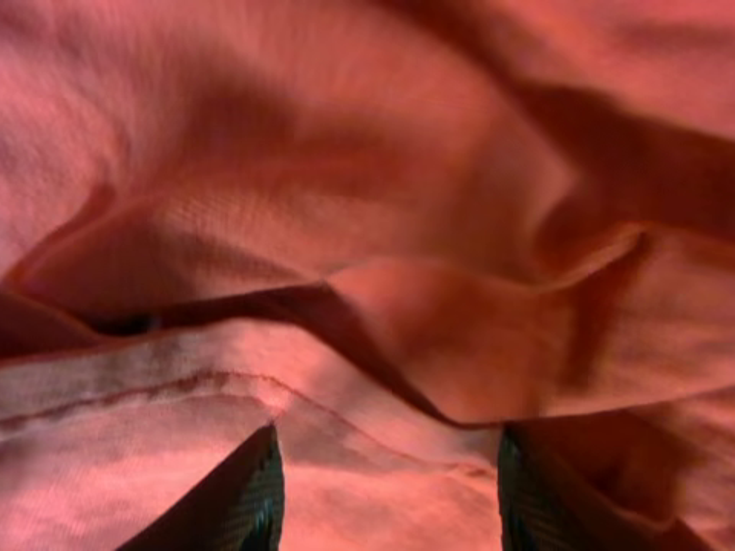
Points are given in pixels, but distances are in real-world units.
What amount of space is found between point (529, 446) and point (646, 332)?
2.9cm

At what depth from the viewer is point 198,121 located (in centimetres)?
8.8

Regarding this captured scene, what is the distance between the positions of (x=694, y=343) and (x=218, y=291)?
87 mm

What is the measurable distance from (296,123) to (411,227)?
1.05 inches

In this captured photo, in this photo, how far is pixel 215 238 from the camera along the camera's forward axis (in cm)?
9.2

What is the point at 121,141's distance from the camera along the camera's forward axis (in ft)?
0.306

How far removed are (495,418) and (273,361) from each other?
46 mm

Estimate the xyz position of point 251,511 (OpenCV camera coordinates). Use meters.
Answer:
(-0.018, 0.036, 0.077)

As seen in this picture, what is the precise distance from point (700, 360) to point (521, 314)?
31mm

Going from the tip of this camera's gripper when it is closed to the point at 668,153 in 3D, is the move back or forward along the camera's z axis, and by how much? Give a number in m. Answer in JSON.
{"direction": "back", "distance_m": 0.017}

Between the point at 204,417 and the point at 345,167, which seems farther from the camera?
the point at 204,417

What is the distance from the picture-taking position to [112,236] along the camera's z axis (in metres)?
0.097

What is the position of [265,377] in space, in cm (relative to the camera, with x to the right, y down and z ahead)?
(-2.1, 2.1, 10.6)

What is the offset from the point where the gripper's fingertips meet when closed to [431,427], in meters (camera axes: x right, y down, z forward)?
(0.009, -0.003, 0.004)

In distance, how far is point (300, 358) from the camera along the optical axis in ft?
0.337

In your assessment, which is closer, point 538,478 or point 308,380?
point 538,478

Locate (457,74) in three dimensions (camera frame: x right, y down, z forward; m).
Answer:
(0.014, -0.032, 0.078)

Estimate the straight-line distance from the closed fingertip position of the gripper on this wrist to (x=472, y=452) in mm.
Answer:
17

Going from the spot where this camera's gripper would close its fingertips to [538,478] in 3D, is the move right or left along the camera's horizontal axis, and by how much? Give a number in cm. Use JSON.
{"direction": "right", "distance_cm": 2.0}

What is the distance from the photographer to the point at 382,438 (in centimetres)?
10.2

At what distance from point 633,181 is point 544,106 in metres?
0.020

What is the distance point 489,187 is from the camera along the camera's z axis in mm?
84

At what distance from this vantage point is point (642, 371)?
0.277ft

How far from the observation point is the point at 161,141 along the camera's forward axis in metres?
0.091
